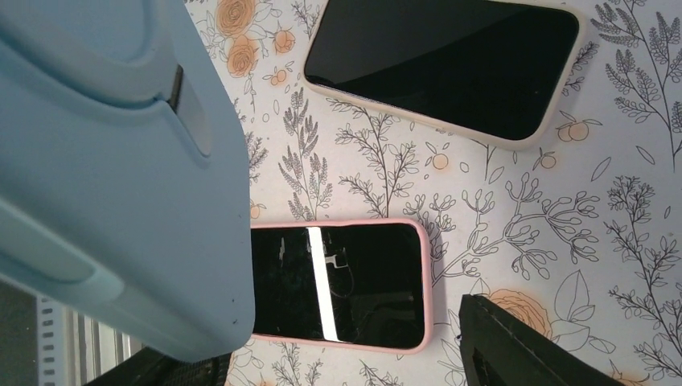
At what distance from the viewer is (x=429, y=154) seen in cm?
20.3

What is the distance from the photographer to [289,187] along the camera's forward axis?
9.42 inches

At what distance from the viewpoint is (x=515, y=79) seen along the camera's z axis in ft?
0.583

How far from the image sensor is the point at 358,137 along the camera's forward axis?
0.729ft

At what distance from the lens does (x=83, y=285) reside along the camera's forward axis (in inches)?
1.62

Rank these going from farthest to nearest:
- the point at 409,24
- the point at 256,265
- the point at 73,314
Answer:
the point at 73,314 > the point at 256,265 > the point at 409,24

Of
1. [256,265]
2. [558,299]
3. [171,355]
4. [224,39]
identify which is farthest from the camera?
[224,39]

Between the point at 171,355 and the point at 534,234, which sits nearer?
the point at 171,355

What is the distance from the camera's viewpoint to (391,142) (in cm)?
21.3

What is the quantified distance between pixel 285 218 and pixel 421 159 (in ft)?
0.325

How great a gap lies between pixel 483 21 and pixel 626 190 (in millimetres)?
112

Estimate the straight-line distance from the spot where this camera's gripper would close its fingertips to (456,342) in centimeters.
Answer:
12.2

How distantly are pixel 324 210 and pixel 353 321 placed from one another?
0.071 metres

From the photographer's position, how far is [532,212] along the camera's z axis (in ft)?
0.590

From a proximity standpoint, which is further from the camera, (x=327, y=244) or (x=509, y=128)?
(x=327, y=244)

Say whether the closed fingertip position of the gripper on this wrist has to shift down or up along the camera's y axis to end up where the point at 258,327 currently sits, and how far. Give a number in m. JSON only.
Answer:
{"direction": "down", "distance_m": 0.053}

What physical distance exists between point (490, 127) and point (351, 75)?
89 mm

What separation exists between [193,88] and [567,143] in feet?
0.587

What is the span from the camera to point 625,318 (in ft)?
0.529

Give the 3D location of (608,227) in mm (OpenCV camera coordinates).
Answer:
(130, 15, 166)

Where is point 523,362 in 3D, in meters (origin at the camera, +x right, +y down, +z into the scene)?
(0.034, 0.031, 0.063)

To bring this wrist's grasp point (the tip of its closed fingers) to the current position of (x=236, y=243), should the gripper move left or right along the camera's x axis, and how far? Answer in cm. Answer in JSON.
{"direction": "left", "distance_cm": 2.6}

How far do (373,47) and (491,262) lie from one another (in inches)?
5.63

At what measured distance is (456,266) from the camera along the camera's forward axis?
0.193 m

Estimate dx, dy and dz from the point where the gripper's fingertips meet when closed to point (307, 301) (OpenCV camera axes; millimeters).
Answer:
(-24, 31, 119)

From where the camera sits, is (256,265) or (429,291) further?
(256,265)

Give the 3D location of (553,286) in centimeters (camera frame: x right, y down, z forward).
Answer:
(10.7, 4.6, 17.3)
